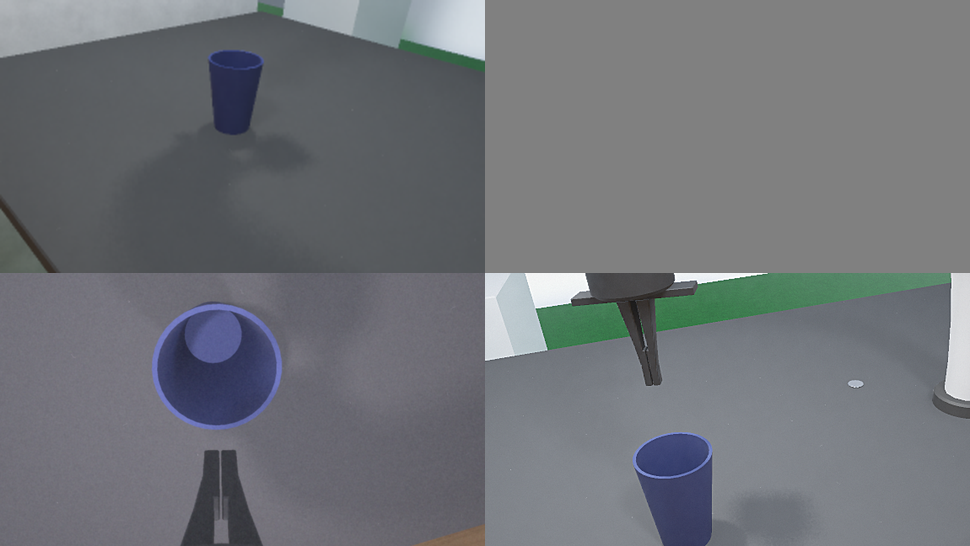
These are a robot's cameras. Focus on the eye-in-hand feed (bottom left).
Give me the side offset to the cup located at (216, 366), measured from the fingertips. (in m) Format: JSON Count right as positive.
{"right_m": -0.002}
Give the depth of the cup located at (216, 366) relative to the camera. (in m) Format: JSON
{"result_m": 0.315}
